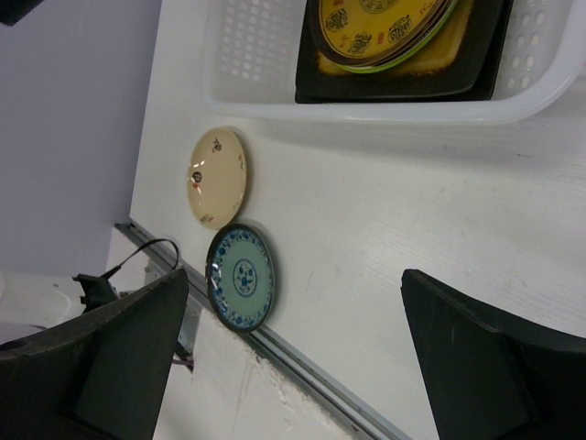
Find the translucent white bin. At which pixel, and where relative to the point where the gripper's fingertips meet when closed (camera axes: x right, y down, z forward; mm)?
(367, 106), offset (52, -105, 107)

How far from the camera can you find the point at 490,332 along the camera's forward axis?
81 millimetres

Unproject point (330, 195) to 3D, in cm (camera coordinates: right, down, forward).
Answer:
(3.6, -3.0, 40.3)

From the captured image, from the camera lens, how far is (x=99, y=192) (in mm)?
772

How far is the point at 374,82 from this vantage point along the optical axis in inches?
12.73

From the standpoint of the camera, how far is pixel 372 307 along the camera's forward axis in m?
0.365

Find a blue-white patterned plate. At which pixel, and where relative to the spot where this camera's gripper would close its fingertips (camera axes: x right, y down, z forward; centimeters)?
(242, 276), offset (-7.5, 5.2, 35.4)

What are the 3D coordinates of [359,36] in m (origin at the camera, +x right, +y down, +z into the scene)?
(0.056, -0.168, 0.322)

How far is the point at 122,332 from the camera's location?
0.308ft

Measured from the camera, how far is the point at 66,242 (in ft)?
2.491

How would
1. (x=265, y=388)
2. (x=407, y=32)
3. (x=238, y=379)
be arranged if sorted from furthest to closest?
(x=238, y=379) > (x=265, y=388) > (x=407, y=32)

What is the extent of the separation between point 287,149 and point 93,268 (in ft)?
2.023

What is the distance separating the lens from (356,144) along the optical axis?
14.97 inches

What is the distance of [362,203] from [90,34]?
25.04 inches

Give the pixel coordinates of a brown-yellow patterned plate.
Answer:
(381, 22)

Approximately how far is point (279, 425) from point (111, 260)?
1.887 ft

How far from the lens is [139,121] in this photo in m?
0.779

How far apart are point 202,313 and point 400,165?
387 mm

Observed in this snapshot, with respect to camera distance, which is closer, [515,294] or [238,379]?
[515,294]

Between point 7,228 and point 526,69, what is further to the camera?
point 7,228

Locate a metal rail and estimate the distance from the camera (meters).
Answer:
[302, 361], 0.429 meters
